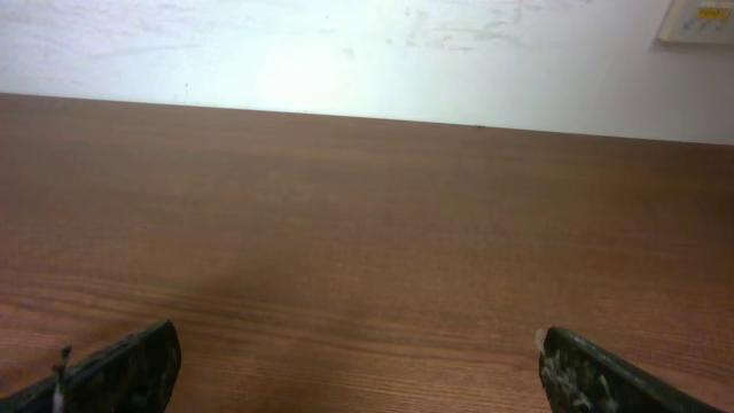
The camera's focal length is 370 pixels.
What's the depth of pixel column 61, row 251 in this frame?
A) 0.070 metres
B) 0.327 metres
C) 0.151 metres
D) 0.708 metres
B) 0.327 metres
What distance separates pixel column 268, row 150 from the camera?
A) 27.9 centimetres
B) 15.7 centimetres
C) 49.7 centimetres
C) 49.7 centimetres
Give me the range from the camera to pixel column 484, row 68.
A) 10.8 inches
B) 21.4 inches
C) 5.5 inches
B) 21.4 inches
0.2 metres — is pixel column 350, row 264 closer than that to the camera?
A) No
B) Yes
A) No
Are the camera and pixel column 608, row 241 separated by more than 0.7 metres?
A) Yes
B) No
B) No
